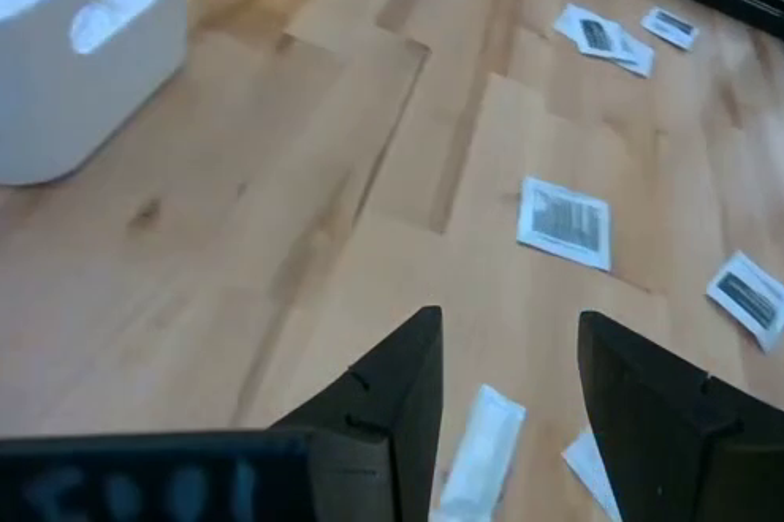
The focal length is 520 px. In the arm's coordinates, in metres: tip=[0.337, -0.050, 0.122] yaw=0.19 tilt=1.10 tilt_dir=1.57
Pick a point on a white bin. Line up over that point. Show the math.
White bin: at (73, 54)
Going straight down, the gripper lands at: (392, 481)
Gap right in the image: about -0.147 m
Gap up in the image: about 0.119 m
Image right, in the arm's axes = (cos(yaw), sin(yaw)) = (cos(0.19), sin(0.19)) = (0.982, 0.189)
Image up, in the arm's axes = (-sin(yaw), cos(yaw)) = (-0.189, 0.982)
Move = gap right * image right + gap up * image up = -0.147 * (0.982, 0.189) + 0.119 * (-0.189, 0.982) = (-0.167, 0.089) m
Goal = tip + move = (0.337, -0.050) + (-0.167, 0.089) = (0.170, 0.039) m
Length of the move = sqrt((-0.167)^2 + 0.089^2) = 0.189 m
Lined up to begin with (within 0.02 m)? 0.189 >= 0.02, so no
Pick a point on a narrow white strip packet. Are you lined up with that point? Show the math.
Narrow white strip packet: at (485, 453)
Going straight down, the gripper lands at: (392, 481)
Gap right in the image: about 0.036 m
Gap up in the image: about 0.014 m
Image right, in the arm's axes = (cos(yaw), sin(yaw)) = (cos(0.19), sin(0.19)) = (0.982, 0.189)
Image up, in the arm's axes = (-sin(yaw), cos(yaw)) = (-0.189, 0.982)
Move = gap right * image right + gap up * image up = 0.036 * (0.982, 0.189) + 0.014 * (-0.189, 0.982) = (0.033, 0.021) m
Goal = tip + move = (0.337, -0.050) + (0.033, 0.021) = (0.370, -0.029) m
Length of the move = sqrt(0.033^2 + 0.021^2) = 0.039 m
Lined up (within 0.02 m)? 0.039 >= 0.02, so no
